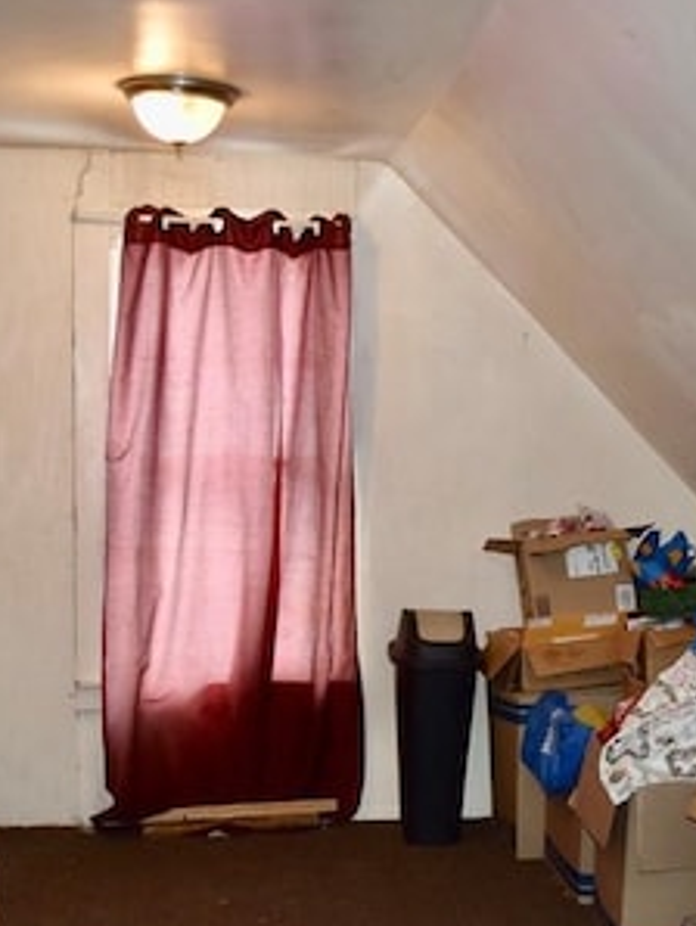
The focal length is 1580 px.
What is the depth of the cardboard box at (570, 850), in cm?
453.9
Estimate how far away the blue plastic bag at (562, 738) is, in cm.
458.2
